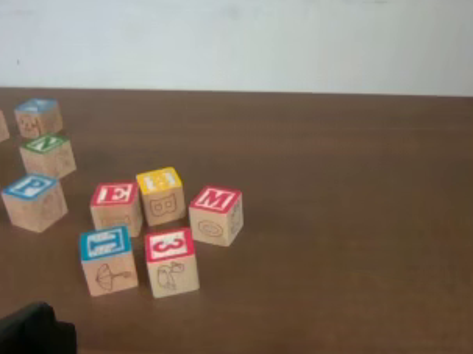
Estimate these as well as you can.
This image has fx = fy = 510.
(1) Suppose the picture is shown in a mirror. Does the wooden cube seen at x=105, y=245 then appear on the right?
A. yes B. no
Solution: A
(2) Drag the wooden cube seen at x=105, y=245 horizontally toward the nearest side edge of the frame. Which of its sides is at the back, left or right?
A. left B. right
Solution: B
